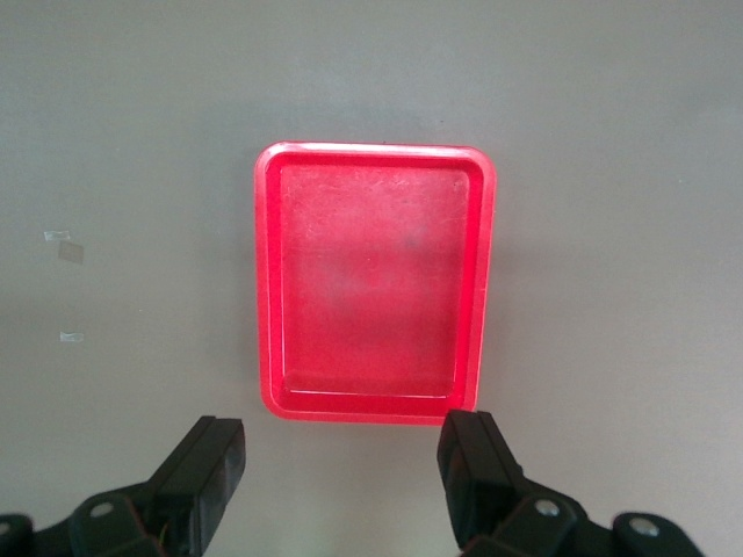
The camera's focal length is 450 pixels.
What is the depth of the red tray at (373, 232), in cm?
54.0
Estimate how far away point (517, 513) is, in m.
0.12
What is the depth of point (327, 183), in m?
0.52
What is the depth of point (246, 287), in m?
0.55
